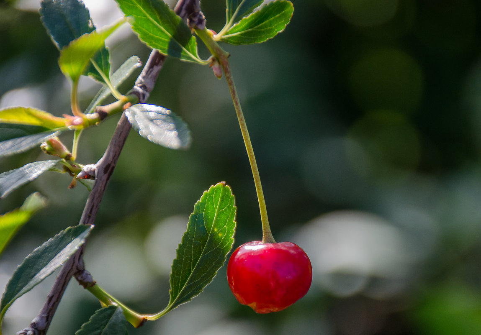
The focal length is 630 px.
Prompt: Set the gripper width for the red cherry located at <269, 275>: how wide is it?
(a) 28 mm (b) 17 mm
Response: b

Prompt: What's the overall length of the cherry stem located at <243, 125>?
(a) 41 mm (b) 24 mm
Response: a

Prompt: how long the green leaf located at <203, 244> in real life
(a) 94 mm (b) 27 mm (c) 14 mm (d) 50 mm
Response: b

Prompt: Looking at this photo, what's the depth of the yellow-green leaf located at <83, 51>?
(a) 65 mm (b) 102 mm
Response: b

